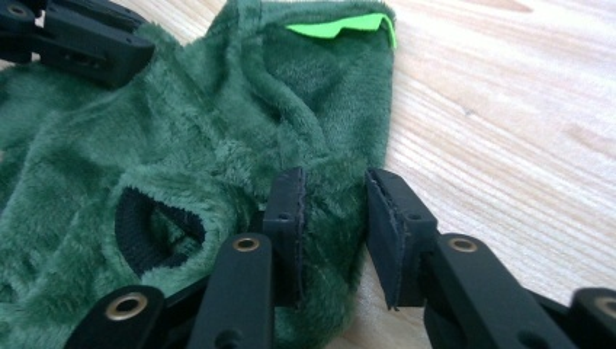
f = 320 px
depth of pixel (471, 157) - 0.120 m
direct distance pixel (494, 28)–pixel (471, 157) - 0.068 m
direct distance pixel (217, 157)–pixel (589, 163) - 0.130 m
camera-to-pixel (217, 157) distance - 0.099 m
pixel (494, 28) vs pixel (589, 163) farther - Pixel (494, 28)
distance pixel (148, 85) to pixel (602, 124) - 0.179 m
